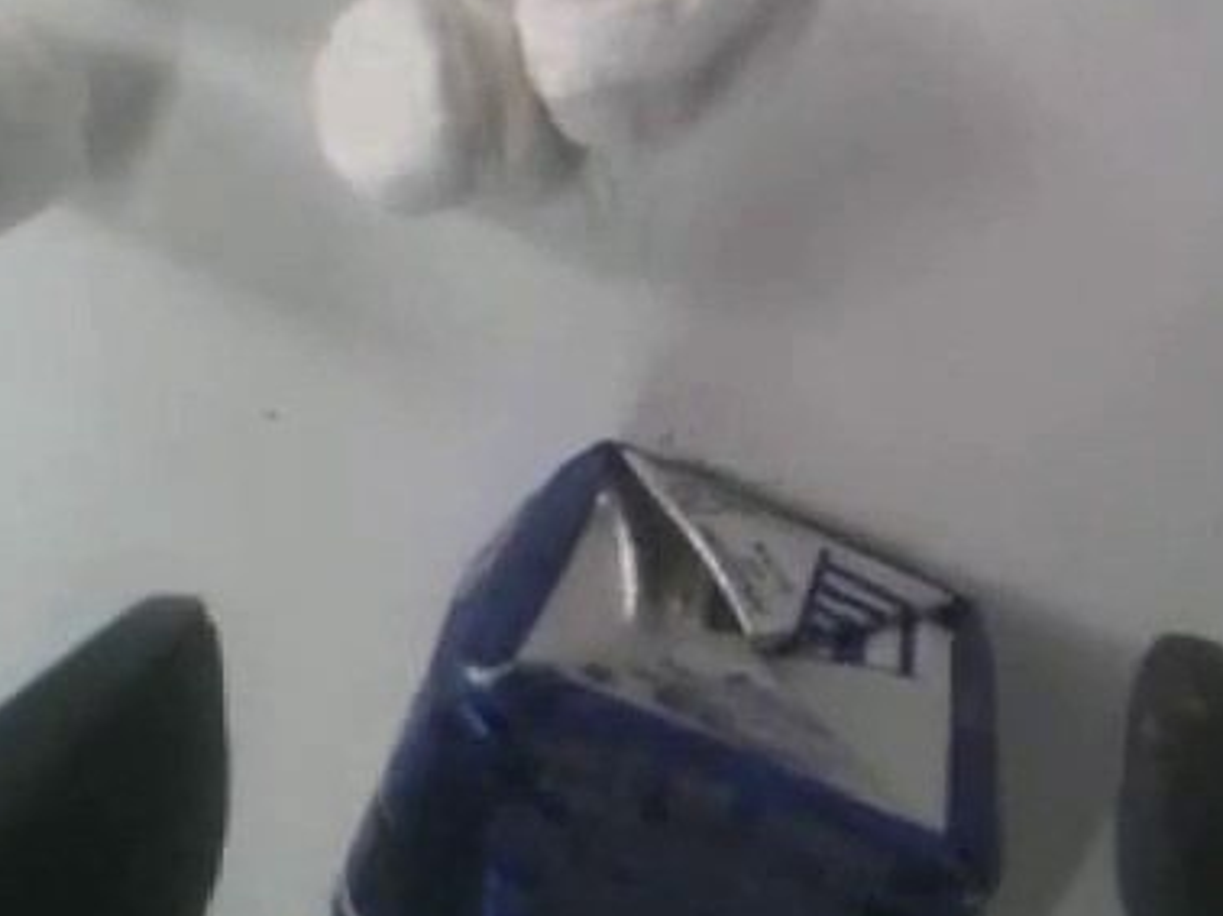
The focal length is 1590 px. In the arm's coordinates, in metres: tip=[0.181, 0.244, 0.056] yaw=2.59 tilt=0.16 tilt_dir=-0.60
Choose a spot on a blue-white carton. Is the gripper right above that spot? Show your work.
Blue-white carton: at (690, 872)
Where the gripper would land: (678, 737)
Gap right in the image ~ 0.002 m
Gap up in the image ~ -0.008 m
Image right, in the arm's axes = (cos(yaw), sin(yaw)) = (cos(2.59), sin(2.59)) = (-0.852, 0.524)
Image up, in the arm's axes = (-sin(yaw), cos(yaw)) = (-0.524, -0.852)
Move = gap right * image right + gap up * image up = 0.002 * (-0.852, 0.524) + (-0.008) * (-0.524, -0.852) = (0.002, 0.008) m
Target = tip + move = (0.181, 0.244) + (0.002, 0.008) = (0.183, 0.252) m
Length of the move = sqrt(0.002**2 + 0.008**2) = 0.008 m
Lined up (within 0.02 m)? 0.008 < 0.02, so yes
